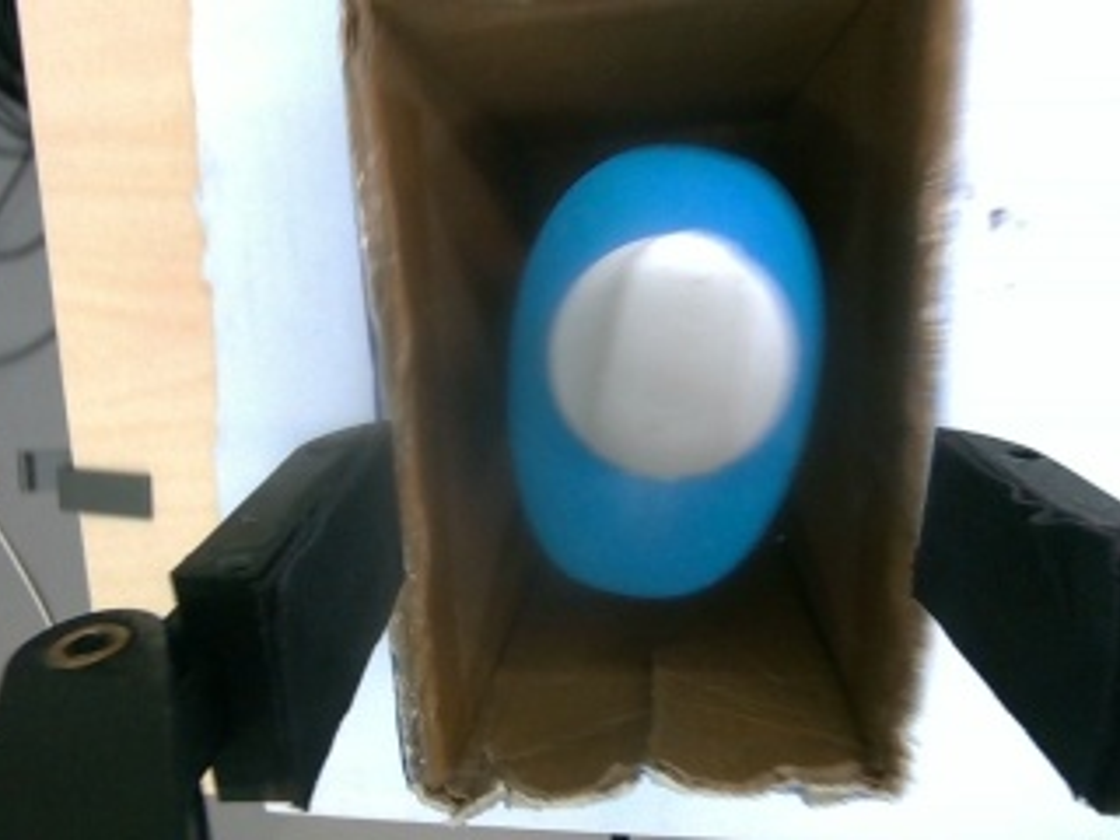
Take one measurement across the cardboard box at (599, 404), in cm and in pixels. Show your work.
Physical size ≈ 9.4 cm
Edge pixels: (390, 404), (929, 404)
Size in the image = 929 - 390 = 539 px
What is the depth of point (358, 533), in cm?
8.6
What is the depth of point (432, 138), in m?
0.159
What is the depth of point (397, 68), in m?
0.138
